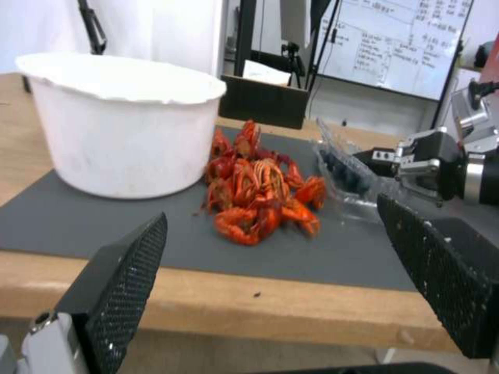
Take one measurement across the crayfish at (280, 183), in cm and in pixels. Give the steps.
Physical span ≈ 15.6 cm
Endpoints: (205, 180), (325, 186)
Span in pixels = √((325 - 205)² + (186 - 180)²) = 120 px
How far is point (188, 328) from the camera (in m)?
0.19
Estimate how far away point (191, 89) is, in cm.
40.4
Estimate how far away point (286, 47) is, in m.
1.94
